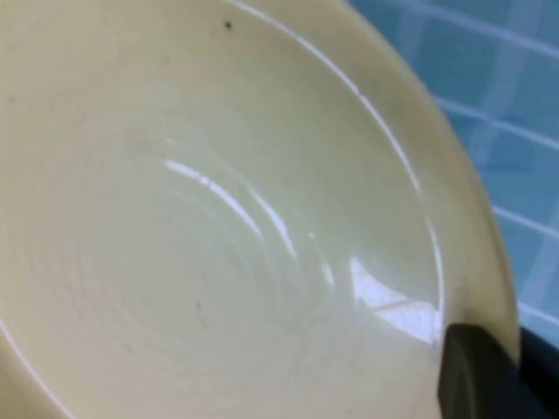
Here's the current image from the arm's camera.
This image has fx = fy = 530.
* **point (426, 86) z distance from camera (cm):** 28.9
* **point (498, 129) depth (from camera) (cm):** 28.5
* **point (522, 359) z distance from camera (cm):** 9.7
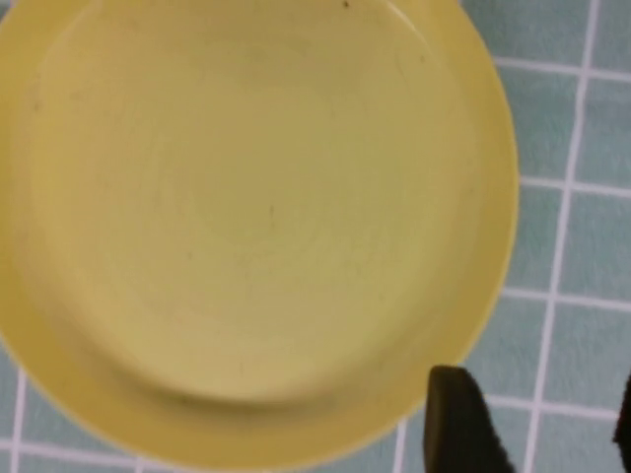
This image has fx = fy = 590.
* **the yellow plate @ (246, 216) z distance from camera (cm):** 23.6
* **point (275, 282) depth (from camera) (cm):** 23.7
* **point (222, 424) z distance from camera (cm):** 23.1
